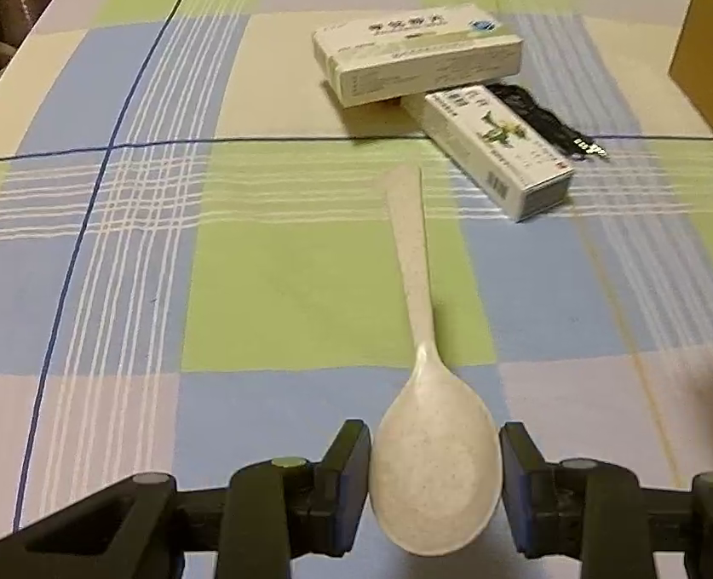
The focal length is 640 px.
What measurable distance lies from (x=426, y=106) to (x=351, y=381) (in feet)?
0.62

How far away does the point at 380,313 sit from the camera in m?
0.31

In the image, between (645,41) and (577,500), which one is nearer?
(577,500)

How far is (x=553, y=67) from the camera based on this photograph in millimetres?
452

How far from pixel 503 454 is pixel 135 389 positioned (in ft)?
0.67

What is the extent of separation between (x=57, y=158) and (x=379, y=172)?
8.54 inches

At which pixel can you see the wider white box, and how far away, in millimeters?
(417, 53), 364 millimeters

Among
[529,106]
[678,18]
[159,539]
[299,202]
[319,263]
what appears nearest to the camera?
[159,539]

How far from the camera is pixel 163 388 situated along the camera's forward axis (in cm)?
28.3

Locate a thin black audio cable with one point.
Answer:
[549,122]

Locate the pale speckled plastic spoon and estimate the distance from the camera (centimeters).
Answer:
(428, 421), 14.3 centimeters

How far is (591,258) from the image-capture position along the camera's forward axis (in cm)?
33.1

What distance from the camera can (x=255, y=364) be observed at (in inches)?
11.46

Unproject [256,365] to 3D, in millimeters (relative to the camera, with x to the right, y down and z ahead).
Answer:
(-46, 35, 291)

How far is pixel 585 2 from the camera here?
20.75 inches

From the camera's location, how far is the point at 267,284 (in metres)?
0.32

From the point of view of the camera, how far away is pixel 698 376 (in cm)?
28.0

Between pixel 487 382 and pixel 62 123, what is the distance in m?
0.34

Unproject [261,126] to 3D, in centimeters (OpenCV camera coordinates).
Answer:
(-6.4, -10.5, 40.3)

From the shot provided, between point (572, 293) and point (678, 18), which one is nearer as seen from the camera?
point (572, 293)
